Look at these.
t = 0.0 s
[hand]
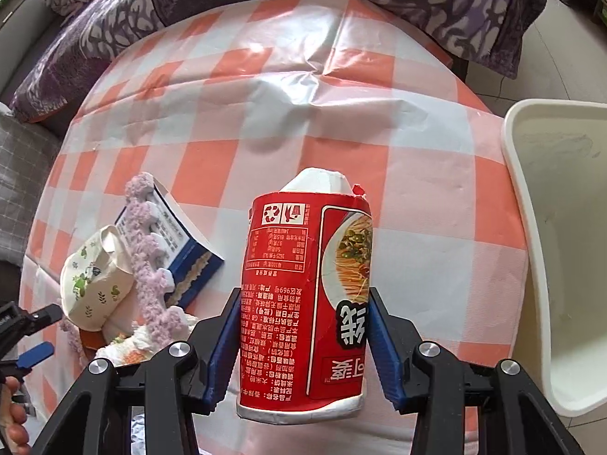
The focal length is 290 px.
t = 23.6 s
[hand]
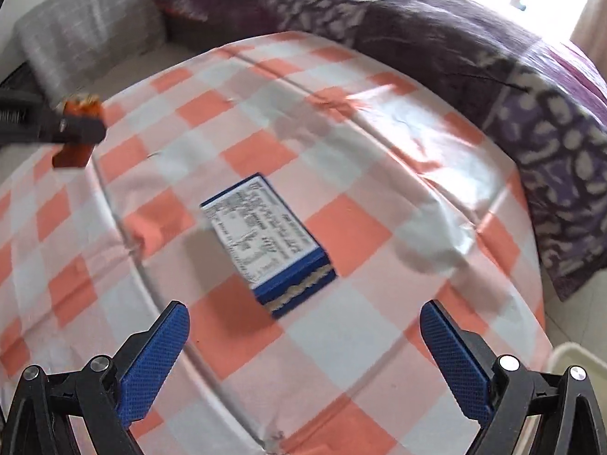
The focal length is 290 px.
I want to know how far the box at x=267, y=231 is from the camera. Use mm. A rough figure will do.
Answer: about 202 mm
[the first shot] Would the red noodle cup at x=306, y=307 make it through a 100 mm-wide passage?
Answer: yes
